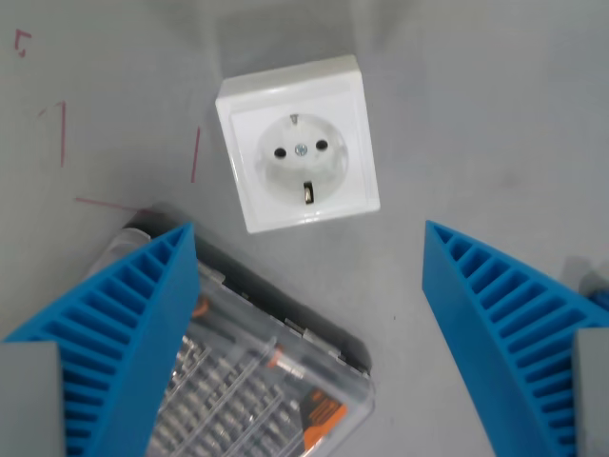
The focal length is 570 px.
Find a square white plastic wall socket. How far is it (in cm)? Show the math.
Position in the image: (295, 121)
Edge pixels: (284, 68), (312, 221)
Apparent size = √((312 − 284)² + (221 − 68)²) = 156 px
Actual size ≈ 7.2 cm
Depth = focal length × actual size ÷ apparent size = 570 × 7.2 ÷ 156 = 26.3 cm
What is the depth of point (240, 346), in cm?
31.6
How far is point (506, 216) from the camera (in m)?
0.309
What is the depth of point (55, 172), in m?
0.298
